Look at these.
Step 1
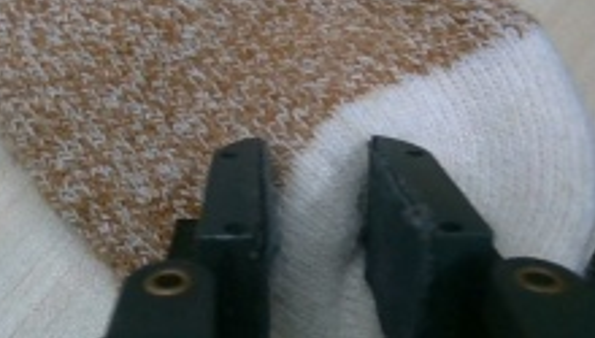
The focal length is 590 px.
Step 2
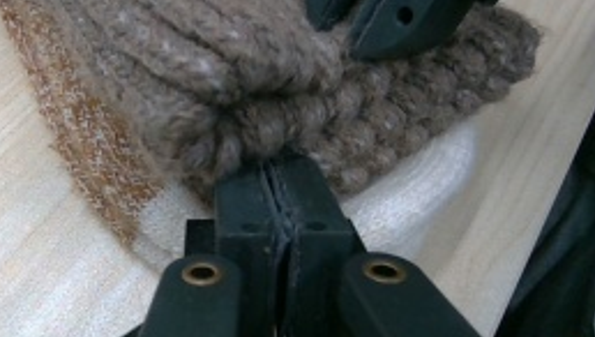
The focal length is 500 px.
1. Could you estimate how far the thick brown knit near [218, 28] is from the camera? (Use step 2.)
Estimated at 8.1cm.
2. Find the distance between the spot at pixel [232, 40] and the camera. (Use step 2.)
It's about 8.0cm away.
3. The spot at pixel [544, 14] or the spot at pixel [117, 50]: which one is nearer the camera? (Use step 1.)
It looks like the spot at pixel [117, 50] is nearer.
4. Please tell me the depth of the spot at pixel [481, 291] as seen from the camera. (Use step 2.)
Roughly 13.3cm.
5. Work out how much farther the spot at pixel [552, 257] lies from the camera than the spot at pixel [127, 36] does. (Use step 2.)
Depth difference is 16.7cm.
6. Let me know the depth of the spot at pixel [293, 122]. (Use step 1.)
Close to 9.7cm.
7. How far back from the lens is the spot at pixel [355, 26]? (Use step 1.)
10.5cm, roughly.
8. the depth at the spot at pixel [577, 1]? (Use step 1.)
14.0cm, roughly.
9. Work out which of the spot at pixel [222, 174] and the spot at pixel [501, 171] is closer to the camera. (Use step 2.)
The closer one is the spot at pixel [222, 174].
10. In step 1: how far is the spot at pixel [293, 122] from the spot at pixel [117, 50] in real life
Roughly 3.4cm in a straight line.
